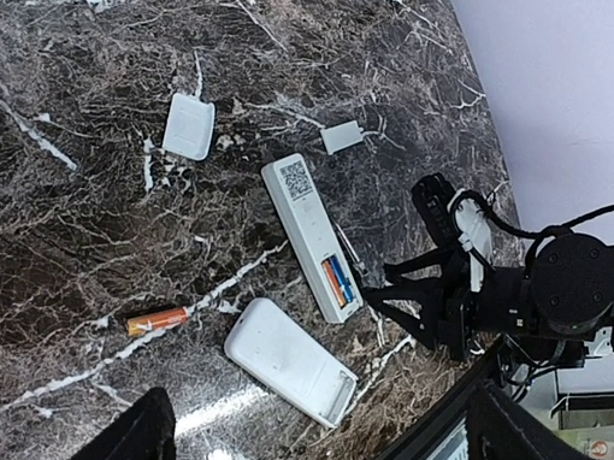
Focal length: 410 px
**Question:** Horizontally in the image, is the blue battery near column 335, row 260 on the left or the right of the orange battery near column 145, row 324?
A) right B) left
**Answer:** A

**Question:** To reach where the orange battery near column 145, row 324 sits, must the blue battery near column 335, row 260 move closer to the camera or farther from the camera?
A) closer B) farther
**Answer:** A

